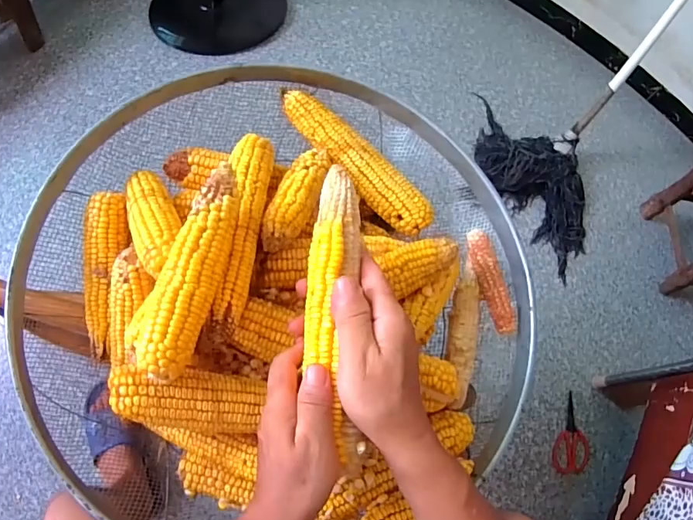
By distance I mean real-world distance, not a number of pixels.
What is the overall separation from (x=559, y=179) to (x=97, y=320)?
3.381 ft

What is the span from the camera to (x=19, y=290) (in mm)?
356

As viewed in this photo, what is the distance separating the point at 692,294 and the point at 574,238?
0.490m

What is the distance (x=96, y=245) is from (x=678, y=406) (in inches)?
37.34

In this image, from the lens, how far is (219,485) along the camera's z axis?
1.284ft

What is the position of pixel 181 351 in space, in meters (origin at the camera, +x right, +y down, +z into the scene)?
(-0.119, 0.065, 0.325)

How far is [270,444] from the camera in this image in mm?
302

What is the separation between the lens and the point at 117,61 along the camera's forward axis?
102.6 centimetres

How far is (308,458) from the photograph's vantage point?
29.1 centimetres

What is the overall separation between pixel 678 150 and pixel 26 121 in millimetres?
1959

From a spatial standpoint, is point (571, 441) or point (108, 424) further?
point (571, 441)

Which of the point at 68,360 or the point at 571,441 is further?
the point at 571,441

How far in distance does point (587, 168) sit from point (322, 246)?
1.093 meters

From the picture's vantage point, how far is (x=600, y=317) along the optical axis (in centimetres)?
103.2

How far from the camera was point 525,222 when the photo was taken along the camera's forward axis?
3.484 feet

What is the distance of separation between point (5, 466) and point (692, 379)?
1.297 m

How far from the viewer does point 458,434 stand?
43.9 centimetres

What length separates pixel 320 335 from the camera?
0.343 meters

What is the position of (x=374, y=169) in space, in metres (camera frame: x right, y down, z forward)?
(0.030, -0.099, 0.510)

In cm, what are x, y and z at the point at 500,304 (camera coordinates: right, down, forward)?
(16.3, 4.6, 48.5)
